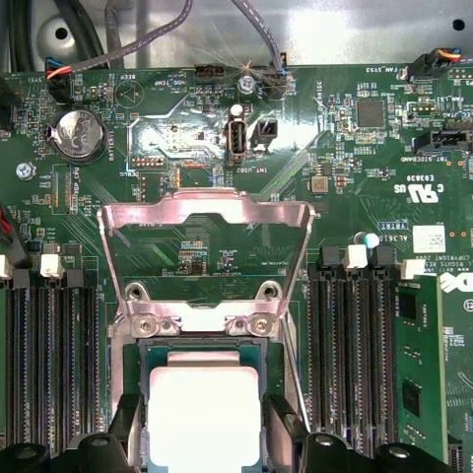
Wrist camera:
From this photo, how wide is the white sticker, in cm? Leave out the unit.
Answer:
1.3
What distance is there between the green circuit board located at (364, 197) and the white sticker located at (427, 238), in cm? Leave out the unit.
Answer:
3.1
